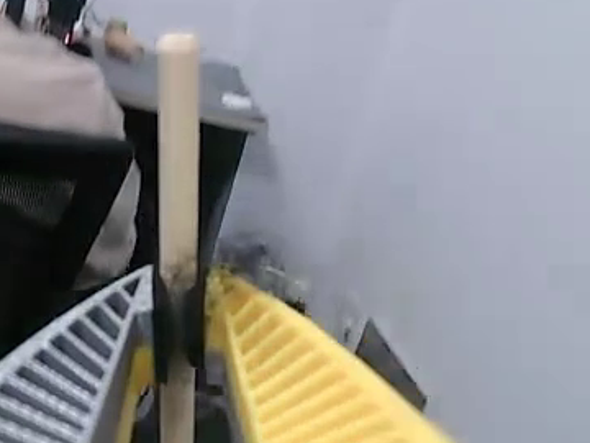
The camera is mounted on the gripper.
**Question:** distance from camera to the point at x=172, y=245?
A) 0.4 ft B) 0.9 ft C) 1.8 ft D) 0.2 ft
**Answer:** A) 0.4 ft

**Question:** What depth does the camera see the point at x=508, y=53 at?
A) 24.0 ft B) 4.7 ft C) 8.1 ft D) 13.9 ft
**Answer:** B) 4.7 ft

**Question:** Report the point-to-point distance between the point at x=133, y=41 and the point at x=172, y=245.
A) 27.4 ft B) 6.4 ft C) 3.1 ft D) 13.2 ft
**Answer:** B) 6.4 ft

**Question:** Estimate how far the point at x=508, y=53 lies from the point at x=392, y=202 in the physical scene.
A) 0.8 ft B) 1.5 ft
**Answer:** B) 1.5 ft

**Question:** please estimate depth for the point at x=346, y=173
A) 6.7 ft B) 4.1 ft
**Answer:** A) 6.7 ft

